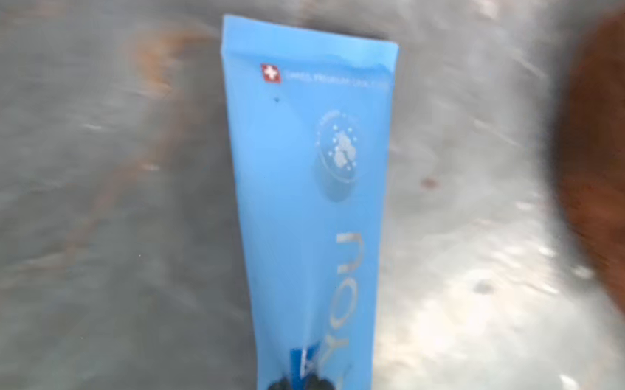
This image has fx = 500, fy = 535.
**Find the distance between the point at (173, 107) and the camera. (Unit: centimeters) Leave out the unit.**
12

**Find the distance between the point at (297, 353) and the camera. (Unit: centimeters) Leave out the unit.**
10

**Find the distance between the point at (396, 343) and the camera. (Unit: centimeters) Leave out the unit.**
13

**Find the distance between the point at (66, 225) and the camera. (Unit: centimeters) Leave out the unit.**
12

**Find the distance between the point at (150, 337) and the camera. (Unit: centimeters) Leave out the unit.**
12

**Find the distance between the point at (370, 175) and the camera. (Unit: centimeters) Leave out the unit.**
10

